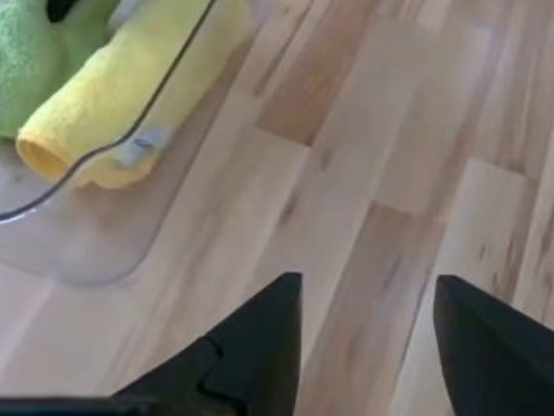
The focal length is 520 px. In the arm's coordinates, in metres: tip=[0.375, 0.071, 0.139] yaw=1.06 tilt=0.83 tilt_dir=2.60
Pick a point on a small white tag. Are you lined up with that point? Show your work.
Small white tag: pixel (148, 140)
Going straight down, the gripper lands at: (345, 398)
Offset right in the image ≈ -0.097 m
Offset up in the image ≈ 0.116 m
Image right, in the arm's axes = (cos(yaw), sin(yaw)) = (cos(1.06), sin(1.06)) = (0.489, 0.872)
Image up, in the arm's axes = (-sin(yaw), cos(yaw)) = (-0.872, 0.489)
Move = offset right * image right + offset up * image up = -0.097 * (0.489, 0.872) + 0.116 * (-0.872, 0.489) = (-0.149, -0.028) m
New position = tip + move = (0.375, 0.071) + (-0.149, -0.028) = (0.226, 0.043) m
Distance to move = sqrt((-0.149)^2 + (-0.028)^2) = 0.152 m
Lined up (within 0.02 m)? 0.152 >= 0.02, so no
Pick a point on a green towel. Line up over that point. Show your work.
Green towel: pixel (26, 54)
Going straight down, the gripper lands at: (345, 398)
Offset right in the image ≈ -0.165 m
Offset up in the image ≈ 0.161 m
Image right, in the arm's axes = (cos(yaw), sin(yaw)) = (cos(1.06), sin(1.06)) = (0.489, 0.872)
Image up, in the arm's axes = (-sin(yaw), cos(yaw)) = (-0.872, 0.489)
Move = offset right * image right + offset up * image up = -0.165 * (0.489, 0.872) + 0.161 * (-0.872, 0.489) = (-0.221, -0.065) m
New position = tip + move = (0.375, 0.071) + (-0.221, -0.065) = (0.154, 0.006) m
Distance to move = sqrt((-0.221)^2 + (-0.065)^2) = 0.230 m
Lined up before the move (within 0.02 m)? 0.230 >= 0.02, so no
